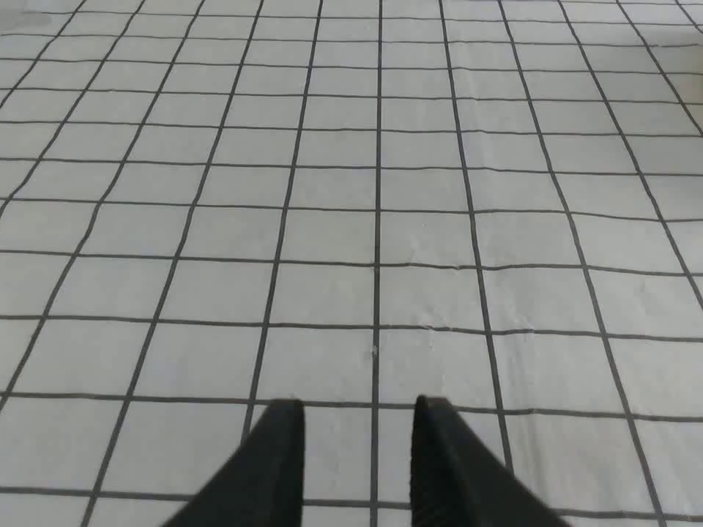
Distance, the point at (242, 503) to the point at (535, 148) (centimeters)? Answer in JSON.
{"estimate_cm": 37.1}

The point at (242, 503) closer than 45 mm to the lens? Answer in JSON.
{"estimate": false}

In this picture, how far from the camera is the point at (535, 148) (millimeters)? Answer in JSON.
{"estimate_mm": 414}

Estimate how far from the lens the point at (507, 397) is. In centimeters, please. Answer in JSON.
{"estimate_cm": 27.6}

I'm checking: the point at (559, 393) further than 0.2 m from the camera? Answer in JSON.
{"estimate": true}

